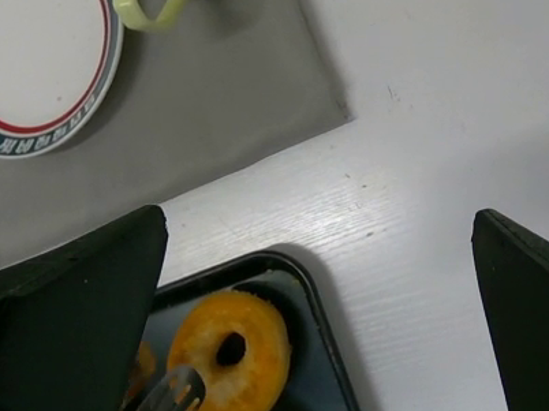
The gap from the gripper tips to the plate at [22, 36] is around 418 mm.
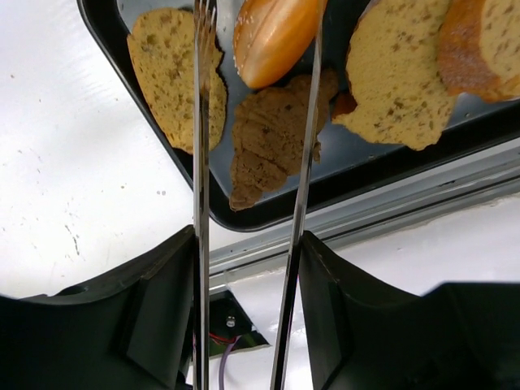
The gap from the gripper tips to the glossy oval roll at [275, 30] is around 125 mm.
